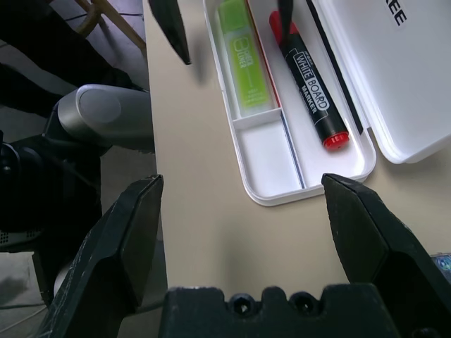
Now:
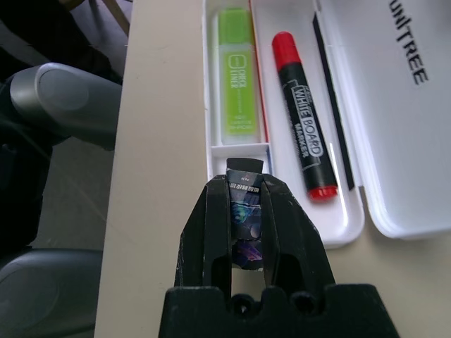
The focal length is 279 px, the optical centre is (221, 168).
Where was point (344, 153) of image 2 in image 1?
[350, 103]
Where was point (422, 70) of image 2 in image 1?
[401, 12]
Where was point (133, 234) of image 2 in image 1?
[182, 204]
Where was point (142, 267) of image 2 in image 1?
[195, 229]
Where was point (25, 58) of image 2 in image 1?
[57, 90]
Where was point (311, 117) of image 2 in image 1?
[314, 78]
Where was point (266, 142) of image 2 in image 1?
[279, 107]
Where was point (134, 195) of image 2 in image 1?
[177, 174]
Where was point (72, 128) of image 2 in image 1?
[113, 138]
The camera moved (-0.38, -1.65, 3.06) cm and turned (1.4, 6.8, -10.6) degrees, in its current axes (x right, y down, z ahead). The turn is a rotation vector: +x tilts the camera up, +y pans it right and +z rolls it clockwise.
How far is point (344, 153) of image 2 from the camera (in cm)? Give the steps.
Same point in image 1: (350, 103)
Lens distortion: small
Corrected for the turn = (350, 103) rotated by (-1.4, -6.8, 10.6) degrees = (320, 134)
Shift in x = 320 − 344 = -24 px
Pixels from centre = 320 − 221 = 99 px
Depth = (focal length × move right − pixels from centre × move ahead) ÷ shift = (279 × (-0.38) − 99 × 3.06) ÷ (-24) = (-106.02 − 302.94) ÷ (-24) = -408.96 ÷ (-24) = 17.0 cm
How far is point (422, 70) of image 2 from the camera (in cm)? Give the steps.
Same point in image 1: (401, 12)
Lens distortion: small
Corrected for the turn = (401, 12) rotated by (-1.4, -6.8, 10.6) degrees = (378, 61)
Shift in x = 378 − 422 = -44 px
Pixels from centre = 378 − 221 = 157 px
Depth = (focal length × move right − pixels from centre × move ahead) ÷ shift = (279 × (-0.38) − 157 × 3.06) ÷ (-44) = (-106.02 − 480.42) ÷ (-44) = -586.44 ÷ (-44) = 13.3 cm
